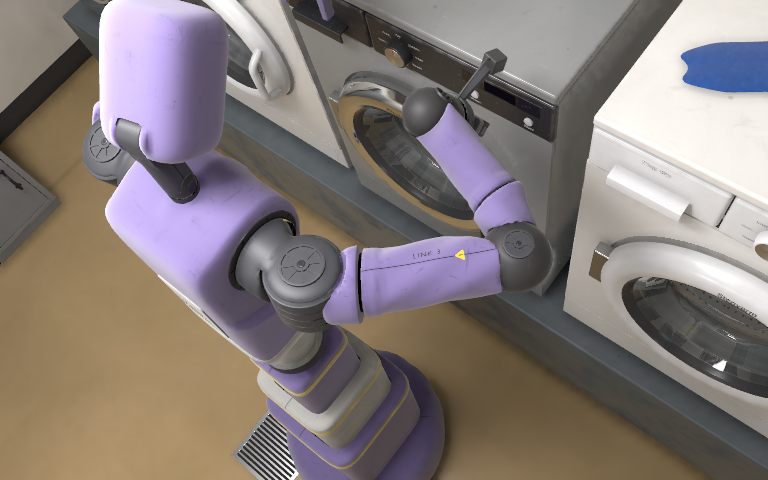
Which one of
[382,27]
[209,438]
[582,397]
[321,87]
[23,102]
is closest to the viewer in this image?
[382,27]

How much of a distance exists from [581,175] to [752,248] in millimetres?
450

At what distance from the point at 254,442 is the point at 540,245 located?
5.116 ft

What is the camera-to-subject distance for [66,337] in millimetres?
2378

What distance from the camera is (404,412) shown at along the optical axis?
1.685 m

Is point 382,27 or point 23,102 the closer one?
point 382,27

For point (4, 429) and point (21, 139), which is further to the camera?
point (21, 139)

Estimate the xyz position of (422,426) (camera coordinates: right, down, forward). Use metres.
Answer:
(0.101, 0.488, 1.859)

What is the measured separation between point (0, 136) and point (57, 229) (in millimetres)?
530

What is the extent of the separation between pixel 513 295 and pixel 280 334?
0.957m

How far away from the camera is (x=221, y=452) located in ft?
6.960

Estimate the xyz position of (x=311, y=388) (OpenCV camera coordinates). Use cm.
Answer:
(-13.0, 26.5, 127.0)

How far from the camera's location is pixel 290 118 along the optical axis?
2022 mm

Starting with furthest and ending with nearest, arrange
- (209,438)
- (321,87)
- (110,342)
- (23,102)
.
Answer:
(23,102) > (110,342) > (209,438) > (321,87)

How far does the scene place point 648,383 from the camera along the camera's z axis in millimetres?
1672

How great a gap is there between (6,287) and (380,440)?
160.8 centimetres

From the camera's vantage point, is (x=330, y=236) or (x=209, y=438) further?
(x=330, y=236)

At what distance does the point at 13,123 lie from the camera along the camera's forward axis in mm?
2800

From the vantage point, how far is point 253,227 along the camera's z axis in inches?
31.66

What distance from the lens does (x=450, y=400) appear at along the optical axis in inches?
81.61

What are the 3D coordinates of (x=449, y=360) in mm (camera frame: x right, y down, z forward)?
(196, 360, 2124)

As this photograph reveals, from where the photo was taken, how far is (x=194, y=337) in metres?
2.298

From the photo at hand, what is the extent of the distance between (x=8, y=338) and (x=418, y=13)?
1.960 m
